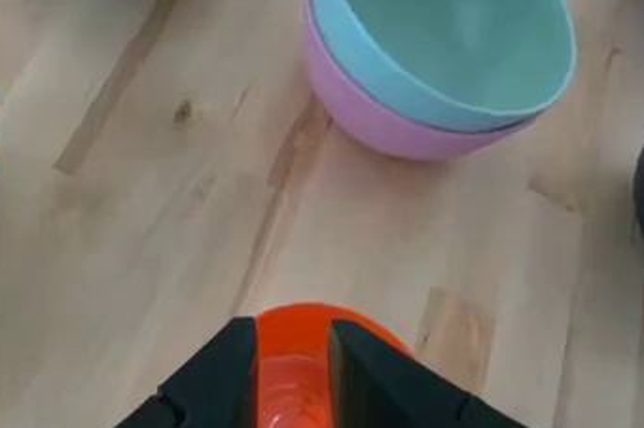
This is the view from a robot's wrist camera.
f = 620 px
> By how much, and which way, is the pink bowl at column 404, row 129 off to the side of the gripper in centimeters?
I'd say 7.5 cm to the right.
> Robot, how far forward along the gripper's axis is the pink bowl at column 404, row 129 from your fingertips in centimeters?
That'd be 22.2 cm.
